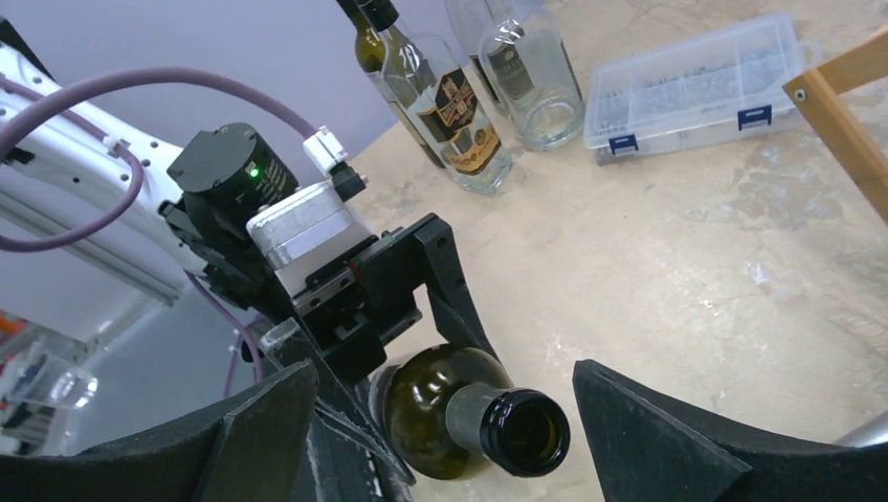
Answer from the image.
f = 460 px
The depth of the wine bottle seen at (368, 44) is 49 centimetres.
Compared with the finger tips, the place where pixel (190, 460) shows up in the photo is lower.
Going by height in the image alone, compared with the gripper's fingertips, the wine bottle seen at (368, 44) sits higher.
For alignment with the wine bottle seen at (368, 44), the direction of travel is left.
